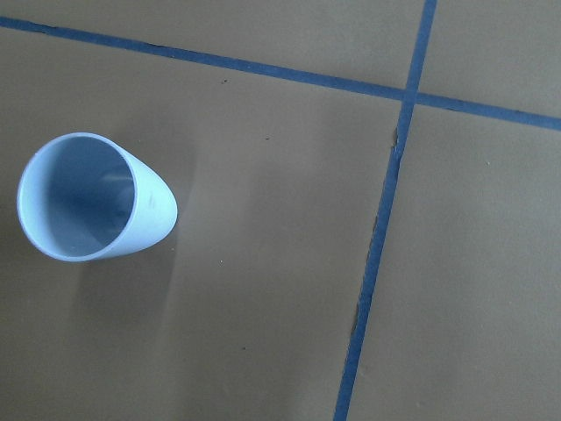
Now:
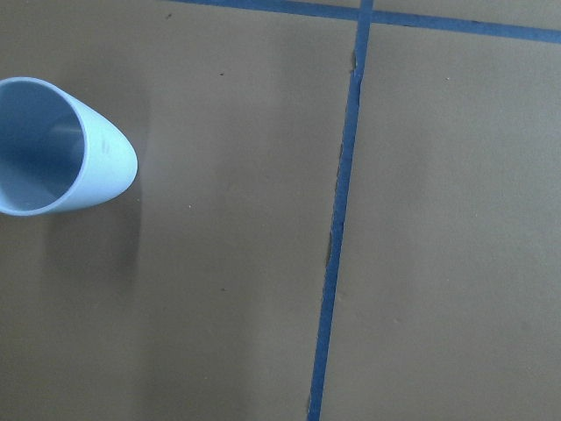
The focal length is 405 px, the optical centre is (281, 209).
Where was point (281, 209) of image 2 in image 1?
[311, 274]
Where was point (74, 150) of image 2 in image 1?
[120, 196]
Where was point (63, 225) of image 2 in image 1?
[99, 266]
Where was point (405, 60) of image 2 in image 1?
[446, 142]
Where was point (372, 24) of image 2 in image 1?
[415, 106]
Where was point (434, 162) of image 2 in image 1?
[469, 244]
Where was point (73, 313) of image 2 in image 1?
[95, 354]
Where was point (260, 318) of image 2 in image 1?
[278, 384]
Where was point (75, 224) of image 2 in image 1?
[111, 266]
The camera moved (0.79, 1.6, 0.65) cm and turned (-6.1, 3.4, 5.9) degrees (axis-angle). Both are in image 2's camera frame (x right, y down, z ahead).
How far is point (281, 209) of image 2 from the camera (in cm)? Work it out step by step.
Match in image 1: (311, 274)
Lens distortion: small
With the camera's turn undone = (311, 274) rotated by (6.1, -3.4, -5.9) degrees = (291, 228)
Shift in y = 228 − 209 = 19 px
Pixels from centre = 228 − 209 = 19 px
Depth = (focal length × move down − pixels from centre × move ahead) ÷ shift = (405 × 1.6 − 19 × 0.65) ÷ 19 = (648 − 12.35) ÷ 19 = 635.65 ÷ 19 = 33.5 cm
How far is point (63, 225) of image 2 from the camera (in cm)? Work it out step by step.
Match in image 1: (99, 266)
Lens distortion: small
With the camera's turn undone = (99, 266) rotated by (6.1, -3.4, -5.9) degrees = (76, 243)
Shift in y = 243 − 225 = 18 px
Pixels from centre = 243 − 209 = 34 px
Depth = (focal length × move down − pixels from centre × move ahead) ÷ shift = (405 × 1.6 − 34 × 0.65) ÷ 18 = (648 − 22.1) ÷ 18 = 625.9 ÷ 18 = 34.8 cm
